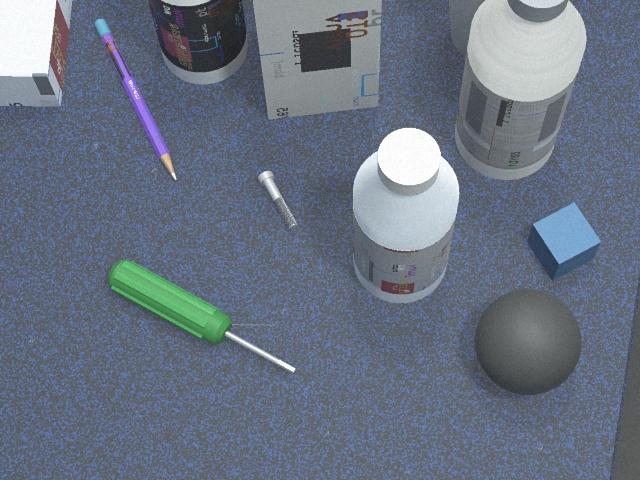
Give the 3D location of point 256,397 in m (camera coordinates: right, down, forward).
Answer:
(-0.035, 0.087, 0.741)

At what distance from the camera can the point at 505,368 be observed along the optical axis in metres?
0.70

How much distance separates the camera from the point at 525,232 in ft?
2.54

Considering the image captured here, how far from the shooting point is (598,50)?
32.11 inches

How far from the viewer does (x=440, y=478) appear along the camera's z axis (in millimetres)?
722

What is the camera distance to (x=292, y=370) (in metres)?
0.73

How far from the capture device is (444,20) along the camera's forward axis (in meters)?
0.83

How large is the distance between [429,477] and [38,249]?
0.26 m

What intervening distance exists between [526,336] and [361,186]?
11.6 centimetres

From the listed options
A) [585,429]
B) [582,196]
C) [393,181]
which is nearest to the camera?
[393,181]

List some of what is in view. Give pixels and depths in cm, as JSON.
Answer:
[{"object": "bottle", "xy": [403, 217], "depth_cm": 66.0}, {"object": "cube", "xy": [563, 241], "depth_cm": 74.1}]

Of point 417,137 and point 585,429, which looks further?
point 585,429

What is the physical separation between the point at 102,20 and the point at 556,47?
11.77 inches

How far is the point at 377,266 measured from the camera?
715 millimetres

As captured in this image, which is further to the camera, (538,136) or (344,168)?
(344,168)

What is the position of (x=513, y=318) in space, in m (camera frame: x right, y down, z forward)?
(0.100, 0.041, 0.697)

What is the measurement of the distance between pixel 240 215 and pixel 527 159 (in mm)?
168

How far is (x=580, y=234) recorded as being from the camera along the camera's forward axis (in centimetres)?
74.3
